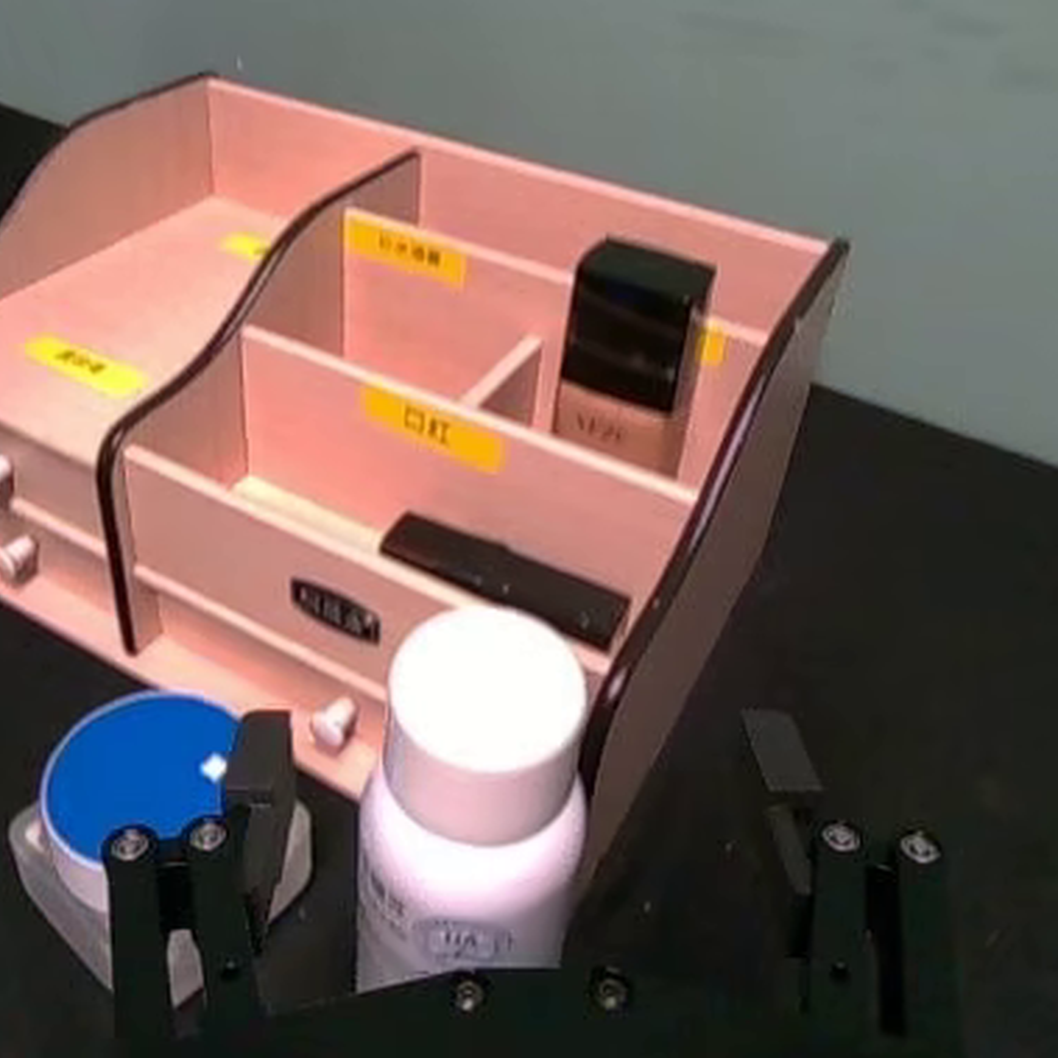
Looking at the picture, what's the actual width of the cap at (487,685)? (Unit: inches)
Maybe 1.3 inches.
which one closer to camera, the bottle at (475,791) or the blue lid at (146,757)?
It looks like the bottle is nearer.
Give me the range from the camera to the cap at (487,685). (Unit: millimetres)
Close to 193 millimetres.
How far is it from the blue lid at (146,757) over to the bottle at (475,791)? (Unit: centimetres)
That's roughly 13.1 centimetres.
